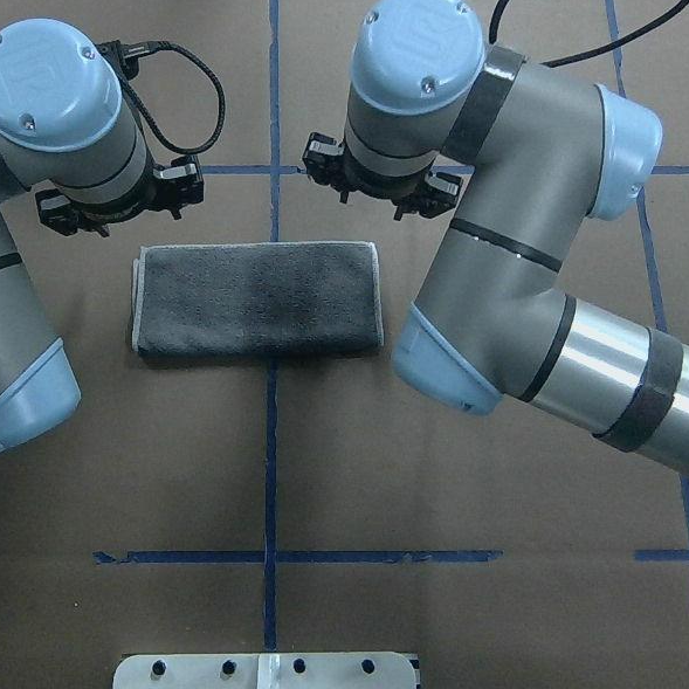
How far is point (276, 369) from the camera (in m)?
0.818
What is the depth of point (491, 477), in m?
0.785
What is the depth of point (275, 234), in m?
0.866
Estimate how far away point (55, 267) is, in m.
0.857
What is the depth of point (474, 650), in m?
0.731
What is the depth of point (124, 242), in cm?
86.4
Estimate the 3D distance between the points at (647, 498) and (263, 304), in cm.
41.3
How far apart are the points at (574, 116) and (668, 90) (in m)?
0.531
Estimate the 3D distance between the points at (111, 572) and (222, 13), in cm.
62.9
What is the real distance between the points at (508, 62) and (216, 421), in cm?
45.6
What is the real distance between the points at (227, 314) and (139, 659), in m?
0.323
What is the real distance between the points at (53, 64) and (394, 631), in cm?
56.4
